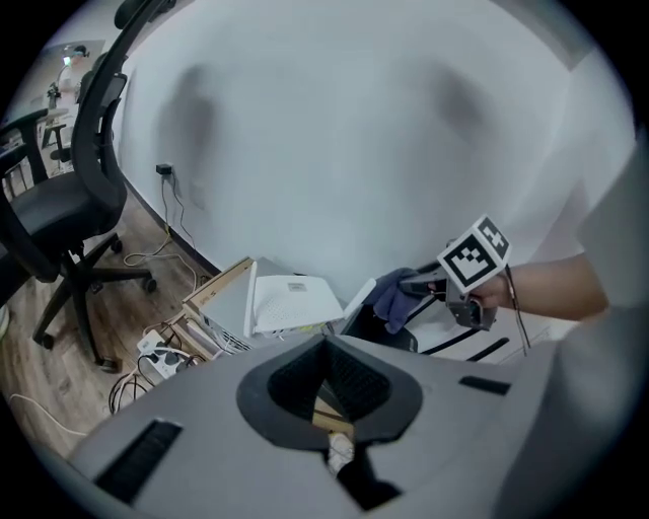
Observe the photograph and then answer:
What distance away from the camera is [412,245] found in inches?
12.93

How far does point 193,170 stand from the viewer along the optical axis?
1.357 feet

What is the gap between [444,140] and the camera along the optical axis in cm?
19.9

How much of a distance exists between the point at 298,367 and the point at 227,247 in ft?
1.907

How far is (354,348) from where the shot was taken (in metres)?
0.085

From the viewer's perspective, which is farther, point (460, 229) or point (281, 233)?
point (281, 233)

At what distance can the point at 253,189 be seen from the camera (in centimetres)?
38.3

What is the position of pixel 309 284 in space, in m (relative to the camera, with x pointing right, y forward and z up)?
(-0.032, 0.340, -0.057)

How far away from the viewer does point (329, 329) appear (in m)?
0.285

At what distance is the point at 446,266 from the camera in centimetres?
17.2

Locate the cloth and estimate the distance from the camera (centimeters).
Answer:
[390,294], 29.6 centimeters

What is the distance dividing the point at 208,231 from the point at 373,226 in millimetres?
607

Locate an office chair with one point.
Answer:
[61,203]

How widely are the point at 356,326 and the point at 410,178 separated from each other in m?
0.319

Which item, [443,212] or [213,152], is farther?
[213,152]

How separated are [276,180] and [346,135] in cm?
19.8

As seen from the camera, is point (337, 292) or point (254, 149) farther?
point (337, 292)

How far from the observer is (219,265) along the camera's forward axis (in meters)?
0.592

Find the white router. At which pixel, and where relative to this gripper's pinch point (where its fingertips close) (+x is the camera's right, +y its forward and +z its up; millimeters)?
(294, 302), offset (-64, 173, -30)

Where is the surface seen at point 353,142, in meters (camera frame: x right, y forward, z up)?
(0.059, 0.261, 0.235)
